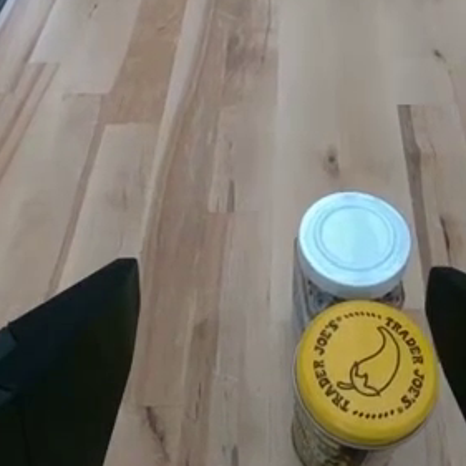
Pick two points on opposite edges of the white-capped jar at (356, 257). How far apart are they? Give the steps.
Physical span ≈ 4.4 cm
Opposite edges: (296, 257), (408, 257)
Span in pixels = 408 − 296 = 112 px
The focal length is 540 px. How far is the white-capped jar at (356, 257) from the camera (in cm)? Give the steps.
Distance = focal length × physical span / span in pixels = 540 × 4.4 / 112 = 21.2 cm
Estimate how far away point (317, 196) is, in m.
0.36
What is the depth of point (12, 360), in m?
0.06
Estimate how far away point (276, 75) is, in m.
0.43
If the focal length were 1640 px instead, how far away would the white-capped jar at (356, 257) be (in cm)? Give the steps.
Distance = focal length × physical span / span in pixels = 1640 × 4.4 / 112 = 64.4 cm
